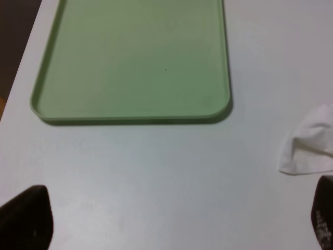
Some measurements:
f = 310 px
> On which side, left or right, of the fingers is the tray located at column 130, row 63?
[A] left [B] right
A
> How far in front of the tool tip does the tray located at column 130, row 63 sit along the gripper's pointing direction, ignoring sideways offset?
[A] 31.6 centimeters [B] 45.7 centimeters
A
